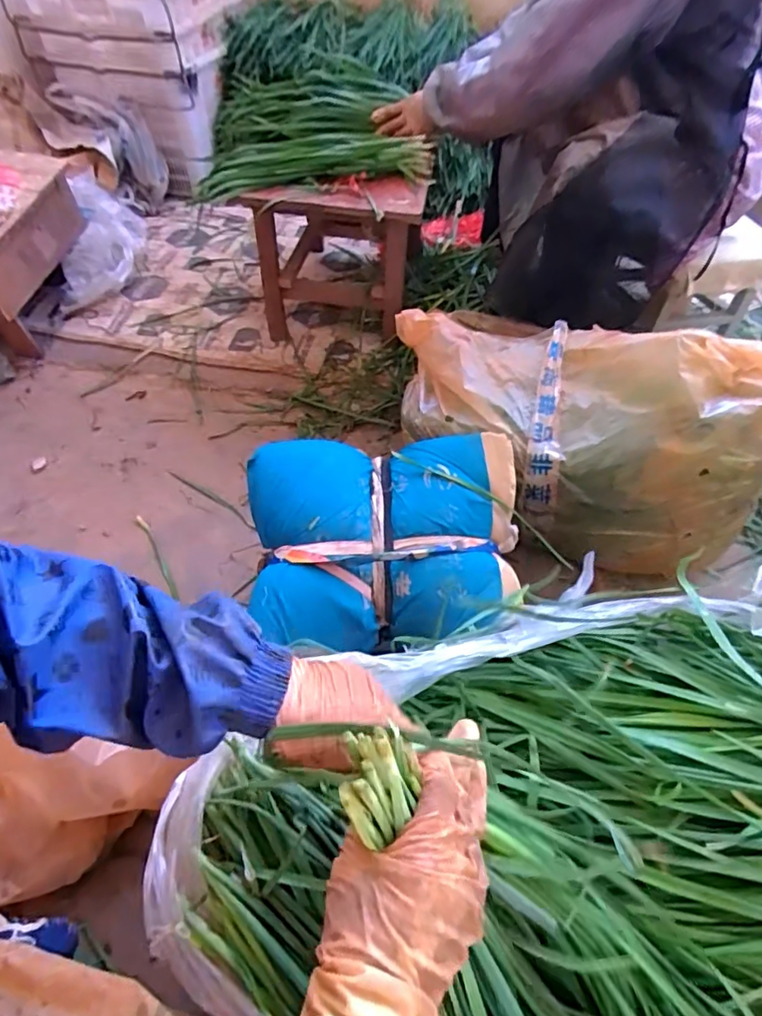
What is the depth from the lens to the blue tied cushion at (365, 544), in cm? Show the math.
Edge pixels: (255, 529), (517, 529)
Physical size across the line of sight ≈ 34.3 cm
Size in the image = 517 - 255 = 262 px
Focal length ≈ 530 px
Distance = focal length * physical size / size in the image = 530 * 34.3 / 262 = 69.4 cm
